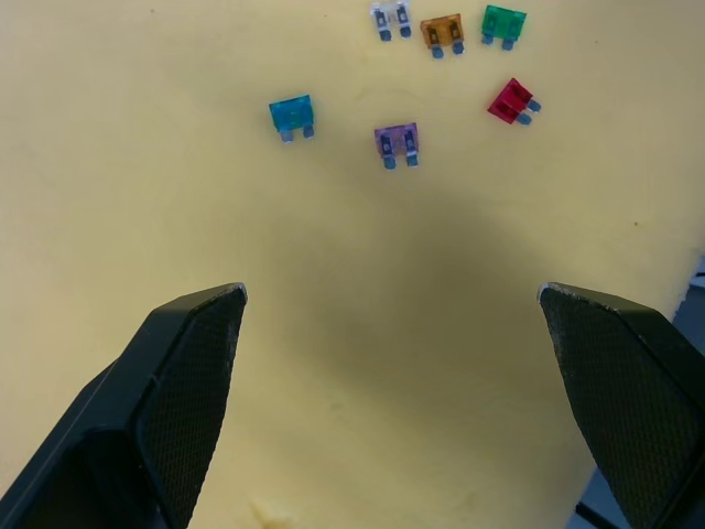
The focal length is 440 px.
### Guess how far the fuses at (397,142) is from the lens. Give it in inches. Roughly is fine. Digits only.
7

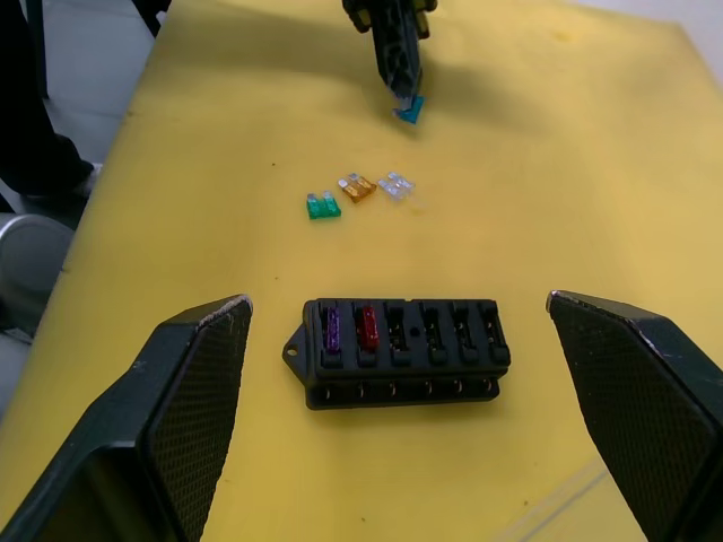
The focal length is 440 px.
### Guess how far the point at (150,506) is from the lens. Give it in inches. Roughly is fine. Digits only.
2

